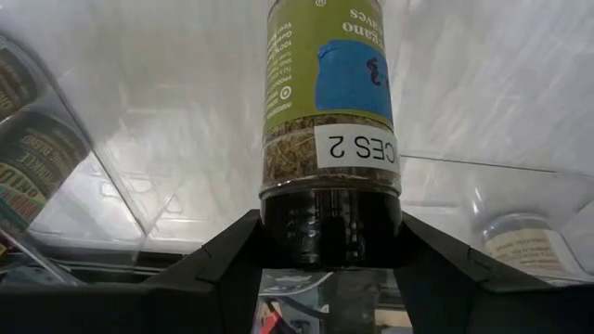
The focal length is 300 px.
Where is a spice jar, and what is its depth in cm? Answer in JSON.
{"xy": [330, 179], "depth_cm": 7.7}
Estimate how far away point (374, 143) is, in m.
0.082
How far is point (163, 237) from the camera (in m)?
0.321
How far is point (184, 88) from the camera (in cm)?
18.7
